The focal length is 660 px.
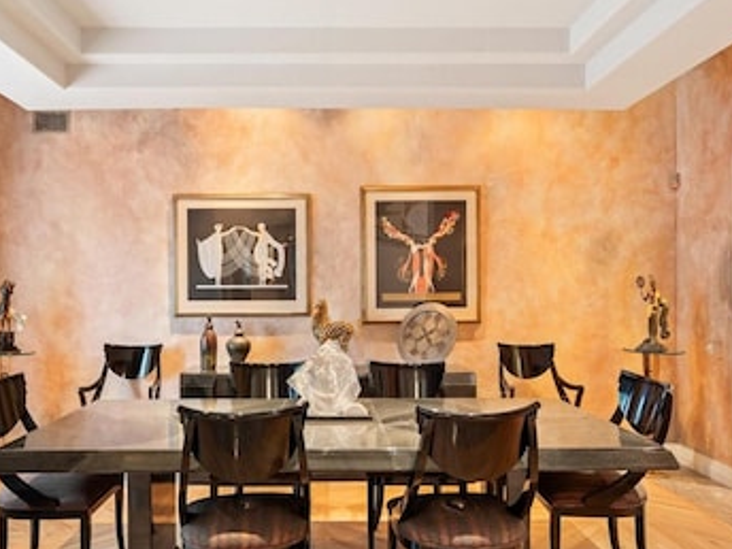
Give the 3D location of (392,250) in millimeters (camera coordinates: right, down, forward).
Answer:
(186, -187, 5106)

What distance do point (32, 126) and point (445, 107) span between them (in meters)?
3.16

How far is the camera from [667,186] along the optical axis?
17.2ft

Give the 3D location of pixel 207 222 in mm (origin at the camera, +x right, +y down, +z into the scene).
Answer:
(-1246, -403, 5018)

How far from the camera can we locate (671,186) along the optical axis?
5.23 meters

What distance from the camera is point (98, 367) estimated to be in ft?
16.4

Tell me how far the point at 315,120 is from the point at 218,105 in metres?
0.97

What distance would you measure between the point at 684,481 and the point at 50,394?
4.70 m

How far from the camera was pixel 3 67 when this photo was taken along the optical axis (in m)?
3.53

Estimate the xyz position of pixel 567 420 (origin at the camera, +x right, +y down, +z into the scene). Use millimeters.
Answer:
(889, 656, 3008)

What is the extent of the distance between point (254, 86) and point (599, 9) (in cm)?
200

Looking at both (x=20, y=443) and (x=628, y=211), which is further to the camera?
(x=628, y=211)

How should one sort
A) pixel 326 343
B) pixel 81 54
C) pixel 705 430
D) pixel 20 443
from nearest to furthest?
pixel 20 443
pixel 326 343
pixel 81 54
pixel 705 430

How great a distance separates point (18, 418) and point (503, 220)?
11.9 ft

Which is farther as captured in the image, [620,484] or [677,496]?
[677,496]

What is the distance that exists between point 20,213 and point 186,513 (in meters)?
3.50

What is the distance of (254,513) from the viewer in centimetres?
241

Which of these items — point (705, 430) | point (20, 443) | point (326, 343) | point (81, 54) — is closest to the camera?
point (20, 443)

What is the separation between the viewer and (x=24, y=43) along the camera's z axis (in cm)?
338

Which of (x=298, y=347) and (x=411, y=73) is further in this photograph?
(x=298, y=347)

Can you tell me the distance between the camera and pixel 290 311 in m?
5.06

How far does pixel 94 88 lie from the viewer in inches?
158

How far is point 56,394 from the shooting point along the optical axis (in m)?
4.98
